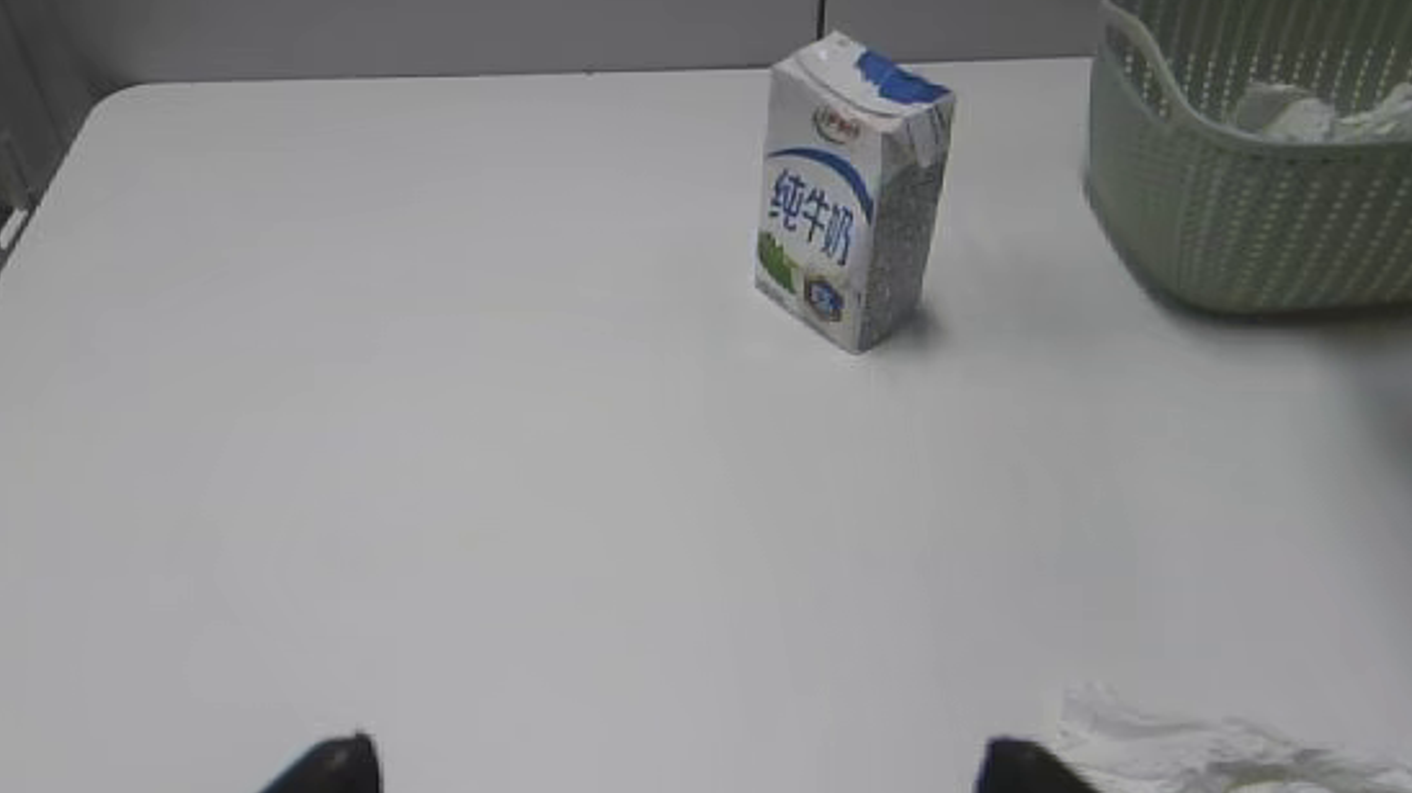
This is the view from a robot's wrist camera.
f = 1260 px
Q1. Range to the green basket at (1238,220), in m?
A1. 0.485 meters

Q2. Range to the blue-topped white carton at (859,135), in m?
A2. 0.458 meters

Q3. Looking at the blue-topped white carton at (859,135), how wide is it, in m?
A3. 0.068 meters

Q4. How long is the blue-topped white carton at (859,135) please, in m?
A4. 0.112 meters

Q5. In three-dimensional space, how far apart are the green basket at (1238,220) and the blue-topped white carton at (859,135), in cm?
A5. 15.3 centimeters

